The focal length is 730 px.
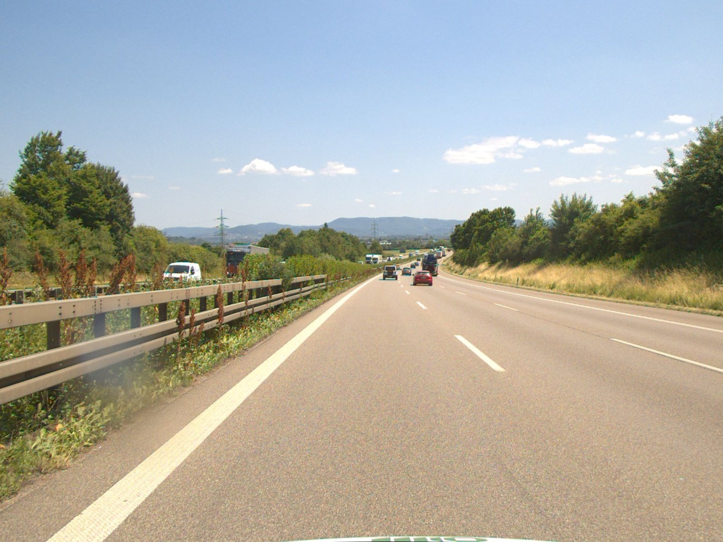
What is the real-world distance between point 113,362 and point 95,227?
6641 cm

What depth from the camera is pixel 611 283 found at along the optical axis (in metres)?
50.6

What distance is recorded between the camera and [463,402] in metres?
8.57

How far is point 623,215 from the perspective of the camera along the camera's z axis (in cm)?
6114

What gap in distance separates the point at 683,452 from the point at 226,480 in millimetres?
3869

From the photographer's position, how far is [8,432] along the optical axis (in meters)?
6.06

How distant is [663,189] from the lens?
159ft

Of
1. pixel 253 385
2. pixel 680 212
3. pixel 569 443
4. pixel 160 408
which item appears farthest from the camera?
pixel 680 212

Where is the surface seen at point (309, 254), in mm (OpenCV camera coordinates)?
(-2434, -713, 34305)

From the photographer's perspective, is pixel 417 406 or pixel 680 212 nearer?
pixel 417 406

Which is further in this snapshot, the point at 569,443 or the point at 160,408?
the point at 160,408

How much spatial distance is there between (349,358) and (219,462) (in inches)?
271

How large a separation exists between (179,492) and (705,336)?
633 inches

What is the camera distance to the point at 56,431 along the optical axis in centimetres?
650

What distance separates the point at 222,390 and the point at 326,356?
385 centimetres

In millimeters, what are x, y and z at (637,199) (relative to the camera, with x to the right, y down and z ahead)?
(23484, -5797, 61070)

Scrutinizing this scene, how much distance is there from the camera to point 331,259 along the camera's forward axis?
161 feet

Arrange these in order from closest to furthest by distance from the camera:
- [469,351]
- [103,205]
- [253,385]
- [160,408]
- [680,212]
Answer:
[160,408] → [253,385] → [469,351] → [680,212] → [103,205]

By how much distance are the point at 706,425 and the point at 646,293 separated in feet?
119

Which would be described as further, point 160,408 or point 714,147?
point 714,147

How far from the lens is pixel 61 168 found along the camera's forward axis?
6519cm

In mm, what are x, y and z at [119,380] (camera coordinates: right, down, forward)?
(-3044, 1316, 9354)

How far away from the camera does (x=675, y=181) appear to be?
4652 centimetres
